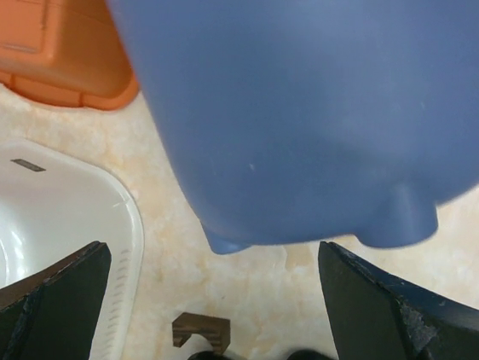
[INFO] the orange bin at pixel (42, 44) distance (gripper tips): 29 cm
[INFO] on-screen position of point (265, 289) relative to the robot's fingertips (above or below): below
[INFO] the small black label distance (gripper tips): 38 cm
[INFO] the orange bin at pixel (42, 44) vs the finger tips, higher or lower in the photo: higher
